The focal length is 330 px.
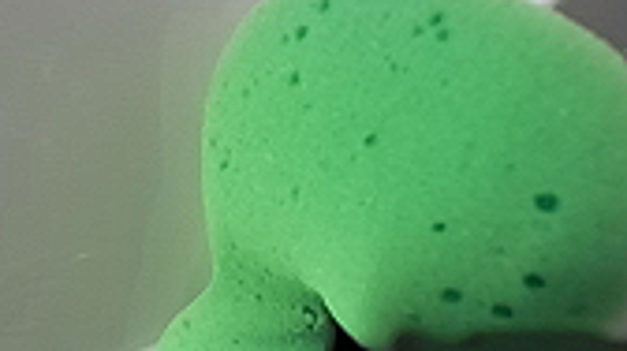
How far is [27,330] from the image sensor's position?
14.3 centimetres

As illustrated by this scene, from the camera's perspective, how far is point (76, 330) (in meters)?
0.15
